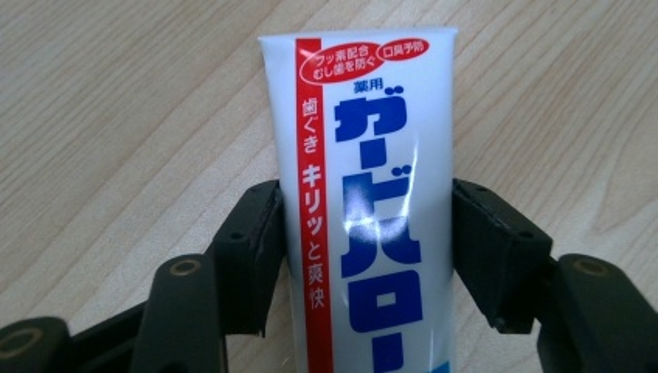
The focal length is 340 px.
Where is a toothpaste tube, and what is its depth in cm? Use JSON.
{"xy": [359, 83], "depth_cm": 9.5}
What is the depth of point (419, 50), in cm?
9.8
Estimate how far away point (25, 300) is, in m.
0.108
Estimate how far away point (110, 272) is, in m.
0.109
